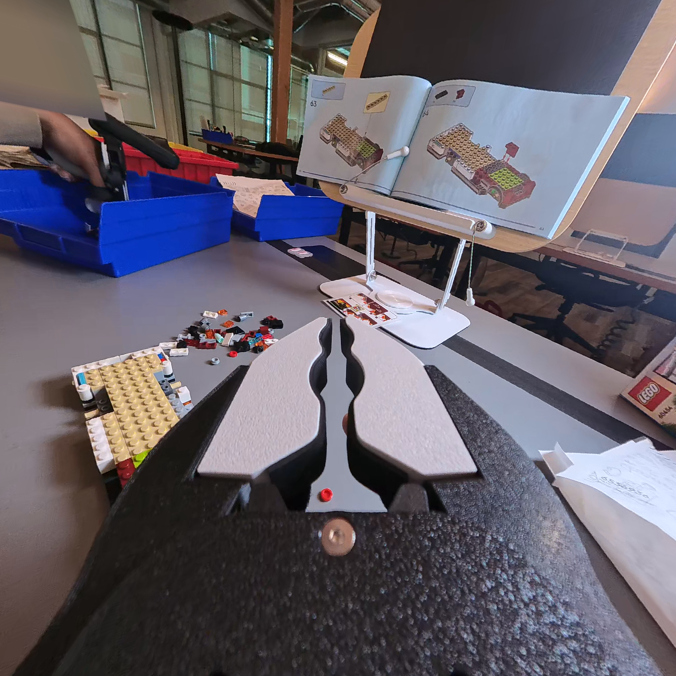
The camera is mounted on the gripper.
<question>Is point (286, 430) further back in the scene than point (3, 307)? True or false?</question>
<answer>false</answer>
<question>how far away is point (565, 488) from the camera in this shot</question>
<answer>about 0.199 m</answer>
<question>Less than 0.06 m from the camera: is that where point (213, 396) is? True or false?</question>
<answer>false</answer>
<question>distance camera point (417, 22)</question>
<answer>about 0.340 m</answer>
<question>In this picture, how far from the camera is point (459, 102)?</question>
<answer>about 0.313 m</answer>
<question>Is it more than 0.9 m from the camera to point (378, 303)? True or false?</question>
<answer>false</answer>
